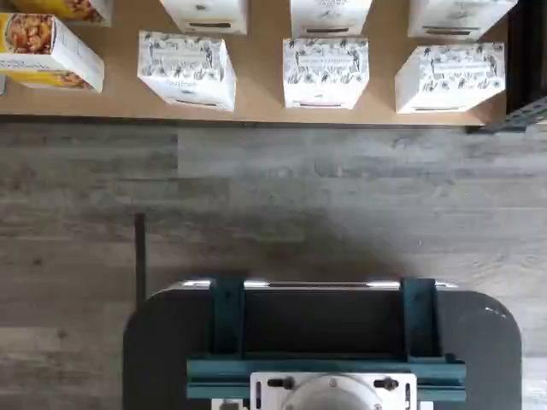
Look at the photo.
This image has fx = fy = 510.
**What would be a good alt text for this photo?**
Top-down view of boxes on a tan shelf above a grey wood-look floor, with a dark machine base at the bottom.

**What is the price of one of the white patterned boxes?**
I can't tell the price of the white patterned boxes from this photo.

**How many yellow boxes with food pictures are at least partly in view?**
Two yellow boxes are at least partly in view.

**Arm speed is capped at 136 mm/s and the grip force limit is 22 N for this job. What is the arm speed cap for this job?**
The arm speed cap is 136 mm/s.

**How do the tan board at (257,95) and the yellow carton at (47,51) compare, which is closer to the camera?**
the yellow carton

**How far is the point at (90,362) from where the picture was taken? A rough figure will do.**
approx. 100 cm

